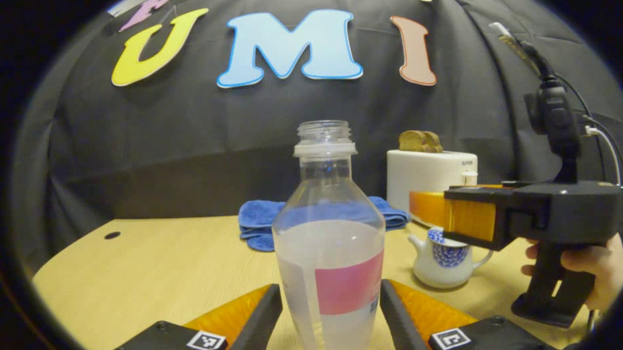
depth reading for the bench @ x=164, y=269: 10.8 in
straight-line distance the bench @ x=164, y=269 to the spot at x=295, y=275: 13.0 in
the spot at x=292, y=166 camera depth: 19.9 in
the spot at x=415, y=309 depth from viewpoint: 3.4 in
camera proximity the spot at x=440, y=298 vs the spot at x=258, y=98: the spot at x=440, y=298
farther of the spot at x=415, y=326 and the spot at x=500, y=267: the spot at x=500, y=267
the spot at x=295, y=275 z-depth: 3.8 in
